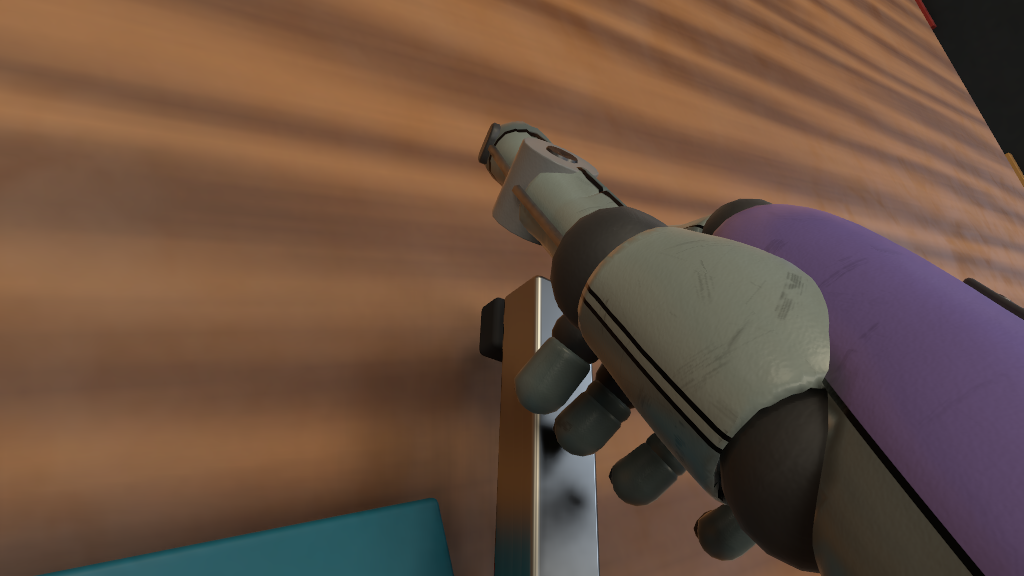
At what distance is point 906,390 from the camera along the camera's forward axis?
6.9 centimetres

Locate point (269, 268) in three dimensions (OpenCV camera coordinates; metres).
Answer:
(-0.071, -0.006, 0.206)

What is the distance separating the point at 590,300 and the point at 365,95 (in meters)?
0.183

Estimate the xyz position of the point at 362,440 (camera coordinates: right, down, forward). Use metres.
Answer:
(-0.042, 0.043, 0.201)

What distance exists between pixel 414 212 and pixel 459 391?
2.61 inches

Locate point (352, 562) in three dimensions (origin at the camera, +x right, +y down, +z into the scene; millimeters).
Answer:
(-37, 64, 166)

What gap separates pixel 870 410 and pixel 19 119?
0.205 m

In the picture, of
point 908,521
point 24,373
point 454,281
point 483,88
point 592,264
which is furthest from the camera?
point 483,88

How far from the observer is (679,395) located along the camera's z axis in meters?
0.088

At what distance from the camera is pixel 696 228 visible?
136 millimetres

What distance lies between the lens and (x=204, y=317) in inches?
7.43

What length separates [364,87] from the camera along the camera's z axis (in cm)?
26.2

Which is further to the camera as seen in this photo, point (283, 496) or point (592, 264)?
point (283, 496)

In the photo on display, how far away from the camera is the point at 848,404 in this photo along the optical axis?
0.073 metres

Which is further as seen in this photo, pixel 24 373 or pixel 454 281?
pixel 454 281

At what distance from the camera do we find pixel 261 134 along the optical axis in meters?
0.225

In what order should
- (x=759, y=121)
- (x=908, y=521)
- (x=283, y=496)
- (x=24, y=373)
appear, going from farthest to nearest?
(x=759, y=121)
(x=283, y=496)
(x=24, y=373)
(x=908, y=521)

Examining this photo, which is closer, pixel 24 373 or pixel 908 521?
pixel 908 521

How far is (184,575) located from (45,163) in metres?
0.111

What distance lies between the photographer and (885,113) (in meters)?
0.658

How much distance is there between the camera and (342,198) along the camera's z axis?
0.767ft

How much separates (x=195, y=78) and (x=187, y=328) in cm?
8.4

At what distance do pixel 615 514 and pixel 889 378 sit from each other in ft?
0.617
